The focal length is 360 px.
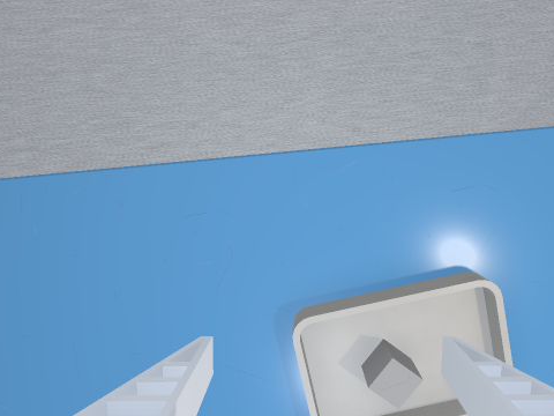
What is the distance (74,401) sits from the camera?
405mm

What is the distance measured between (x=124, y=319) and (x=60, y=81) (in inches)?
34.28

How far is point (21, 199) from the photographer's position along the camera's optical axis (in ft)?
1.247

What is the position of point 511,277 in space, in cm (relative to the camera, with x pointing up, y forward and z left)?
(-7.4, 36.0, -24.8)

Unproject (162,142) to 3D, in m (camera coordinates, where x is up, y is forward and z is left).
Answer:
(0.178, 1.015, 0.309)

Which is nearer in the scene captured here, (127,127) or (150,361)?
(150,361)

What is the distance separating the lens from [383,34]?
942 millimetres

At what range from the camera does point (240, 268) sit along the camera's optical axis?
0.376 meters

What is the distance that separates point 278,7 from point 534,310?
35.71 inches

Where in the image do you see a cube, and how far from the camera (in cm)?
(391,373), 33.8 cm

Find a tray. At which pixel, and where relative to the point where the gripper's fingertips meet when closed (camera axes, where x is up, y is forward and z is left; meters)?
(403,331), offset (-0.081, 0.253, -0.117)

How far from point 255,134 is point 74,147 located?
19.37 inches

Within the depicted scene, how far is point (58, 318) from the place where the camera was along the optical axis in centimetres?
39.4

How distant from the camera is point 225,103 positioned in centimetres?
99.1

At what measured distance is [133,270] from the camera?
1.257 feet

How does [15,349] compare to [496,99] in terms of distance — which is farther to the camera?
[496,99]

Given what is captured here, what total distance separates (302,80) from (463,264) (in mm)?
741

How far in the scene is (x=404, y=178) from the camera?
0.354m
